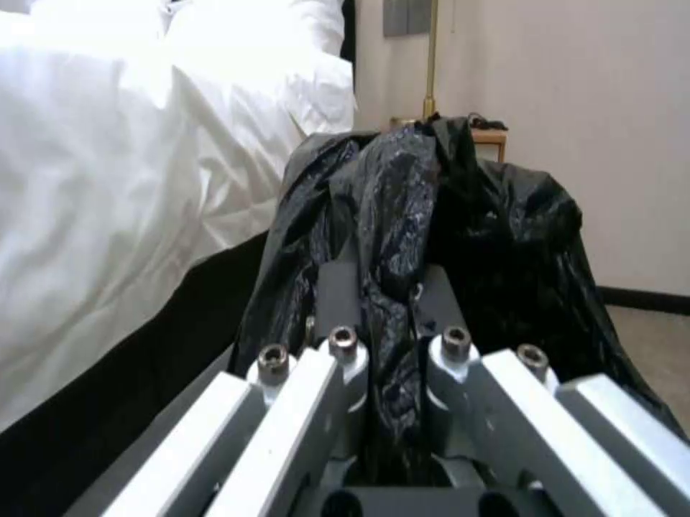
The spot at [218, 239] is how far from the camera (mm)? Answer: 497 mm.
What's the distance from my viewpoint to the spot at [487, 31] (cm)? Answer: 112.9 cm.
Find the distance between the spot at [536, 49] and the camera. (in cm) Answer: 109.6 cm.
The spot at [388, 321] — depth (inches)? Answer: 4.1 in.
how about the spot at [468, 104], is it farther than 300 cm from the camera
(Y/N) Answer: N.
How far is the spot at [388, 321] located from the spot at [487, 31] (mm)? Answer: 1258 mm.
